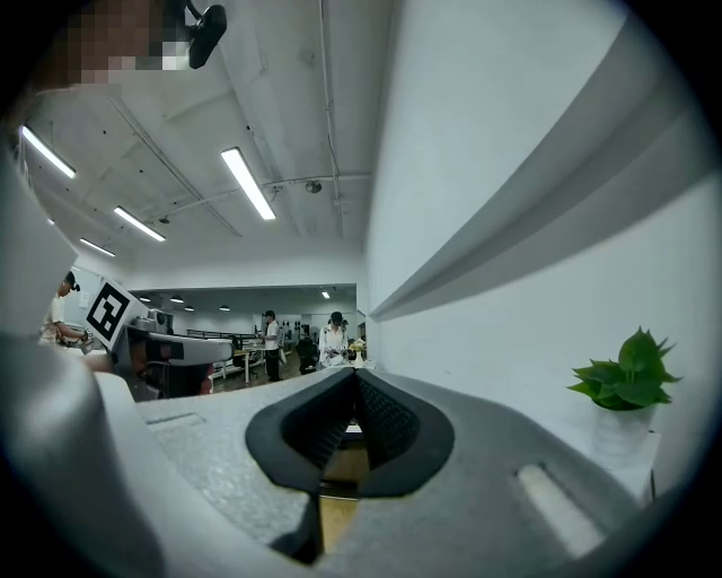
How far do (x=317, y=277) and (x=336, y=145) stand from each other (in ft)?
7.198

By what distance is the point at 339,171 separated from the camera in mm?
1806

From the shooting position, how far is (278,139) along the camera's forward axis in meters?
1.405

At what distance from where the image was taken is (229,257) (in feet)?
10.485

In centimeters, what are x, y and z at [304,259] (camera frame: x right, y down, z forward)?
(-108.4, -57.2, 324.2)

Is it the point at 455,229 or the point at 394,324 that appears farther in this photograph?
the point at 394,324

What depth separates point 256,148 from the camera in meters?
1.515

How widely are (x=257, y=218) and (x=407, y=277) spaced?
125.10 inches

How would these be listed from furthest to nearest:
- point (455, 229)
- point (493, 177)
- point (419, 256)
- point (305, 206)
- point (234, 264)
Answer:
point (234, 264) → point (305, 206) → point (419, 256) → point (455, 229) → point (493, 177)

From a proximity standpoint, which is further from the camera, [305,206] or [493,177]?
[305,206]

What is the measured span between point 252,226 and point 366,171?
2547 millimetres

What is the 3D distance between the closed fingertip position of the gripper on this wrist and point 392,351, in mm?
1979

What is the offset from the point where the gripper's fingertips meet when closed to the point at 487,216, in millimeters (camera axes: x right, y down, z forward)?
(315, -226, 230)

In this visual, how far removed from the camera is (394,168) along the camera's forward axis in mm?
921

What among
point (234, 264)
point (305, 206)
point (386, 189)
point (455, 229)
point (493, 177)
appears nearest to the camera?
point (493, 177)

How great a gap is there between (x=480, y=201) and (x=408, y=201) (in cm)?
49.9

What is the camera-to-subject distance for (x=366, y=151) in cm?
155.8

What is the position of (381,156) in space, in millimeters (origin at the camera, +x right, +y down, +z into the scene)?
(185, -1082, 1195)

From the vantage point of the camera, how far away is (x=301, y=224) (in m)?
2.932

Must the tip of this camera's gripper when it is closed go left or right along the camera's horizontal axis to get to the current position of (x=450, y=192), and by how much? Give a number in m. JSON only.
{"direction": "right", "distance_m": 0.267}

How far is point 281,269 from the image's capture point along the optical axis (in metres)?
3.178

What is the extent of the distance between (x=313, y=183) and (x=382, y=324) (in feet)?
6.659

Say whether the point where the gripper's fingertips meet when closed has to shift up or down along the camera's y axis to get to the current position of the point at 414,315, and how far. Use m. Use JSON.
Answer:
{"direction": "down", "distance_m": 0.140}

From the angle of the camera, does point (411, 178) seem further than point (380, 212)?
No

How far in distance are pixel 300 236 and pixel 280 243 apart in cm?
45.1

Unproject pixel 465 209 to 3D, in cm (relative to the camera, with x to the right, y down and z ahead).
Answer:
(26.3, -19.6, 36.3)

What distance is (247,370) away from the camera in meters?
3.315
